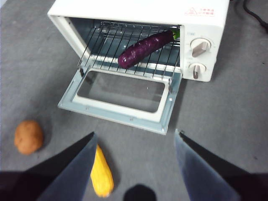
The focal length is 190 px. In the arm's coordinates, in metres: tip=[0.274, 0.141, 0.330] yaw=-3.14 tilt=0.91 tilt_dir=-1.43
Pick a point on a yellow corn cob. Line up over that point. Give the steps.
Yellow corn cob: at (102, 176)
Spot straight below the gripper: (160, 186)
Gap right in the image ~ -0.118 m
Gap up in the image ~ 0.016 m
Image right, in the arm's axes = (cos(yaw), sin(yaw)) = (cos(-3.14), sin(-3.14)) = (-1.000, -0.002)
Image up, in the arm's axes = (-sin(yaw), cos(yaw)) = (0.002, -1.000)
Move = gap right * image right + gap up * image up = -0.118 * (-1.000, -0.002) + 0.016 * (0.002, -1.000) = (0.118, -0.016) m
Goal = tip + move = (0.274, 0.141) + (0.118, -0.016) = (0.392, 0.125) m
Distance to move = sqrt(0.118**2 + (-0.016)**2) = 0.119 m
Lined up already (within 0.02 m)? 0.119 >= 0.02, so no
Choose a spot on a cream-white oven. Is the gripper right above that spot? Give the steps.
Cream-white oven: at (147, 9)
Spot straight below the gripper: (160, 186)
Gap right in the image ~ 0.001 m
Gap up in the image ~ 0.276 m
Image right, in the arm's axes = (cos(yaw), sin(yaw)) = (cos(-3.14), sin(-3.14)) = (-1.000, -0.002)
Image up, in the arm's axes = (-sin(yaw), cos(yaw)) = (0.002, -1.000)
Move = gap right * image right + gap up * image up = 0.001 * (-1.000, -0.002) + 0.276 * (0.002, -1.000) = (0.000, -0.276) m
Goal = tip + move = (0.274, 0.141) + (0.000, -0.276) = (0.274, -0.135) m
Distance to move = sqrt(0.000**2 + (-0.276)**2) = 0.276 m
Lined up (within 0.02 m)? 0.276 >= 0.02, so no
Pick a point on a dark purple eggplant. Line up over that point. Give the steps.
Dark purple eggplant: at (145, 48)
Spot straight below the gripper: (160, 186)
Gap right in the image ~ -0.013 m
Gap up in the image ~ 0.270 m
Image right, in the arm's axes = (cos(yaw), sin(yaw)) = (cos(-3.14), sin(-3.14)) = (-1.000, -0.002)
Image up, in the arm's axes = (-sin(yaw), cos(yaw)) = (0.002, -1.000)
Move = gap right * image right + gap up * image up = -0.013 * (-1.000, -0.002) + 0.270 * (0.002, -1.000) = (0.014, -0.270) m
Goal = tip + move = (0.274, 0.141) + (0.014, -0.270) = (0.288, -0.129) m
Distance to move = sqrt(0.014**2 + (-0.270)**2) = 0.270 m
Lined up already (within 0.02 m)? 0.270 >= 0.02, so no
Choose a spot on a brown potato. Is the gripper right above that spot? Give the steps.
Brown potato: at (28, 137)
Spot straight below the gripper: (160, 186)
Gap right in the image ~ -0.308 m
Gap up in the image ~ 0.103 m
Image right, in the arm's axes = (cos(yaw), sin(yaw)) = (cos(-3.14), sin(-3.14)) = (-1.000, -0.002)
Image up, in the arm's axes = (-sin(yaw), cos(yaw)) = (0.002, -1.000)
Move = gap right * image right + gap up * image up = -0.308 * (-1.000, -0.002) + 0.103 * (0.002, -1.000) = (0.308, -0.102) m
Goal = tip + move = (0.274, 0.141) + (0.308, -0.102) = (0.582, 0.039) m
Distance to move = sqrt(0.308**2 + (-0.102)**2) = 0.324 m
Lined up (within 0.02 m)? 0.324 >= 0.02, so no
